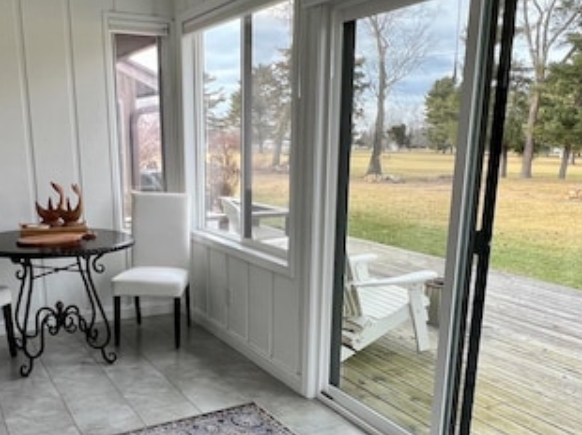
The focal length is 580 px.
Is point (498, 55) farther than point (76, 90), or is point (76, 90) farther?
point (76, 90)

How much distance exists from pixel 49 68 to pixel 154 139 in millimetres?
870

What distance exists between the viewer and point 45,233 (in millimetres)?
3496

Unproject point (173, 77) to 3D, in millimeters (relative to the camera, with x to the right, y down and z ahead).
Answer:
(-885, -1023, 4484)

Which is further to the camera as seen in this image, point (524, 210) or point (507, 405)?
point (507, 405)

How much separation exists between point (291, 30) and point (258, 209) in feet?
3.60

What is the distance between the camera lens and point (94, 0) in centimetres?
421

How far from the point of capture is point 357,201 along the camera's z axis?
2.92 meters

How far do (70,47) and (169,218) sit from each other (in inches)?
53.0

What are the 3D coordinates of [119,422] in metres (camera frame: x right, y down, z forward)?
(-0.86, 1.03, 2.78)

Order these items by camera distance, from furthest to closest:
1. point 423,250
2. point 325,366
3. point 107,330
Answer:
1. point 107,330
2. point 325,366
3. point 423,250

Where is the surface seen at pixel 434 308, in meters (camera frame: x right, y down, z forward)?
(0.65, 0.42, 2.63)

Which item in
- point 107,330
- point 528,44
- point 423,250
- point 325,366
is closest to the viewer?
point 528,44

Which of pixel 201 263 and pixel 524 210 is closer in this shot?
pixel 524 210

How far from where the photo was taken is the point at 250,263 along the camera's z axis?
11.9 feet

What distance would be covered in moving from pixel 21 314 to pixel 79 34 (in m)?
2.02

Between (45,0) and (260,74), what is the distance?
63.2 inches

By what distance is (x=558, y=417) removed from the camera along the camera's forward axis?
256 cm

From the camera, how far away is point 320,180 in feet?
9.66

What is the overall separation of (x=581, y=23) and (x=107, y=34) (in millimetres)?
3268

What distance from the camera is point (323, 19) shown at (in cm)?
288

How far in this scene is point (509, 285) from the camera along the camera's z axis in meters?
2.26

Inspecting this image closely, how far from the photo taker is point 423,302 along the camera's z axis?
2.80 m
